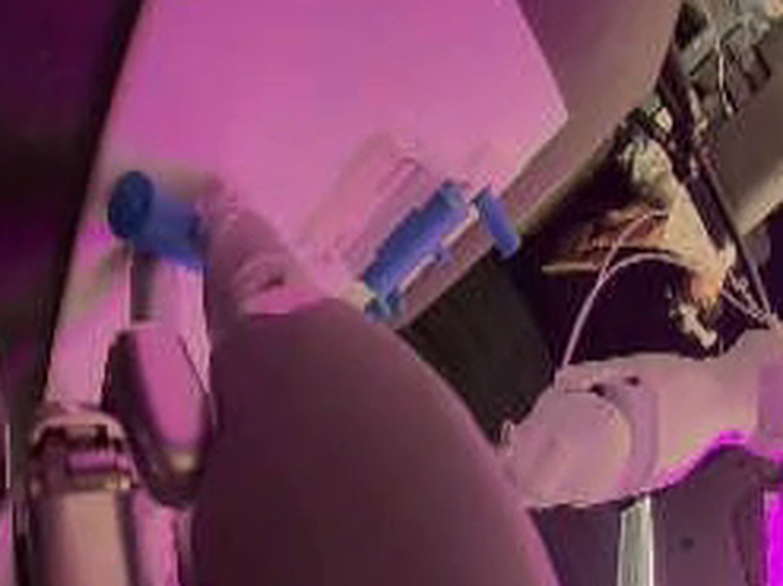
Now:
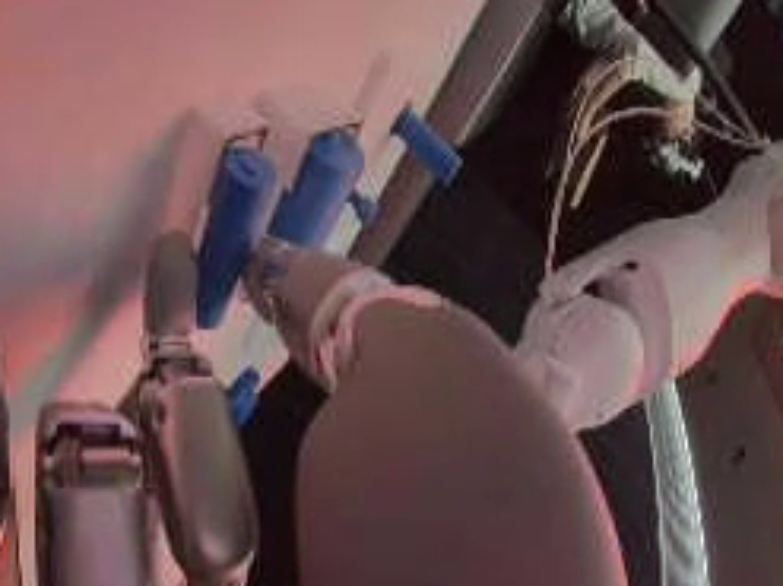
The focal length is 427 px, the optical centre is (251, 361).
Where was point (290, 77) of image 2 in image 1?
[434, 132]
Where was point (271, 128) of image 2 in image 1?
[423, 161]
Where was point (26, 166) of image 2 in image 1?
[307, 111]
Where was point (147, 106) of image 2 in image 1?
[369, 112]
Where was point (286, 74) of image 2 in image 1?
[434, 129]
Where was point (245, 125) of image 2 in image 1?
[413, 152]
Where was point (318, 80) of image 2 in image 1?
[447, 141]
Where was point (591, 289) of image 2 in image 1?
[597, 389]
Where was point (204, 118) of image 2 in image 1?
[389, 136]
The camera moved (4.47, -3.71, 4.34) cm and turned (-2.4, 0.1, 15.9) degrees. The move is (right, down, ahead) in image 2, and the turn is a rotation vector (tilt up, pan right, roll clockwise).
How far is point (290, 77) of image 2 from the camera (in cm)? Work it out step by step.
In image 1: (434, 132)
Lens distortion: too large to triangulate
Depth by eye ≈ 13.1 cm
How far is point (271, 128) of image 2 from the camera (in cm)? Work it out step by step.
In image 1: (423, 161)
Lens distortion: too large to triangulate
Depth by eye ≈ 12.0 cm
